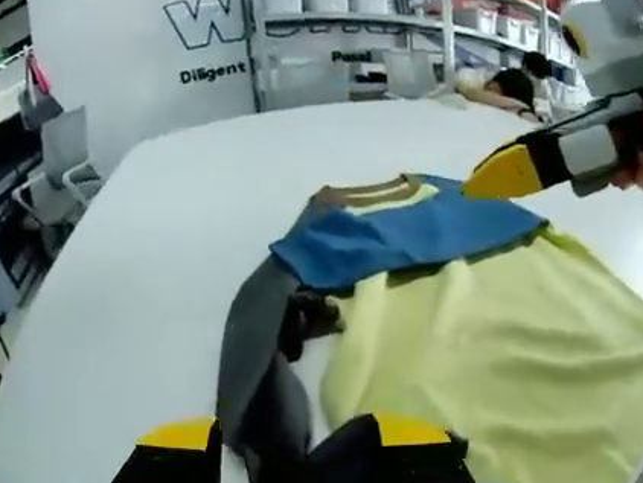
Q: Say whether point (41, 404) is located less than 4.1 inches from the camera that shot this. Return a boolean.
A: False
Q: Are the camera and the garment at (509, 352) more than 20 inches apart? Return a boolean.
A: False
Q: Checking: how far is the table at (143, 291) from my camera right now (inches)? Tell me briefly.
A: Maybe 10.6 inches.
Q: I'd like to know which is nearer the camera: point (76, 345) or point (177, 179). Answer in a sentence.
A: That's point (76, 345).
